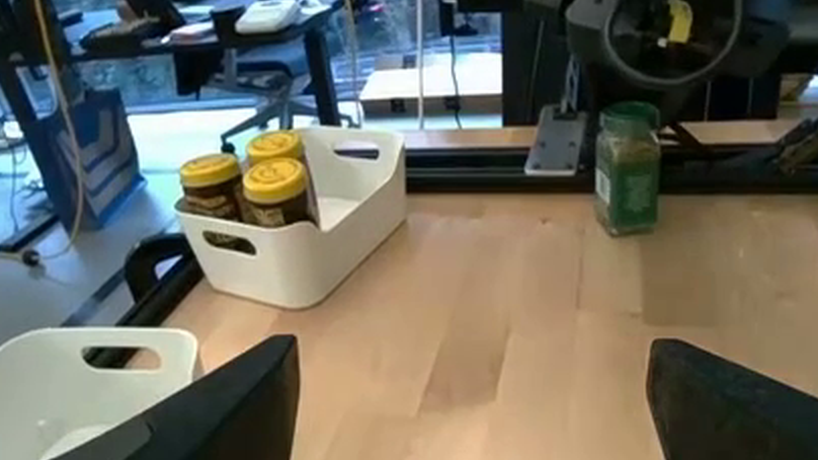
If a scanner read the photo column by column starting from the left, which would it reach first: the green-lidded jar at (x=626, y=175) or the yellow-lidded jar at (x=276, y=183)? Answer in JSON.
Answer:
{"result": "the yellow-lidded jar"}
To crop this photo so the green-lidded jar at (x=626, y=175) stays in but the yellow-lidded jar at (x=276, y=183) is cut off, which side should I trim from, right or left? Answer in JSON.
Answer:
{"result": "left"}
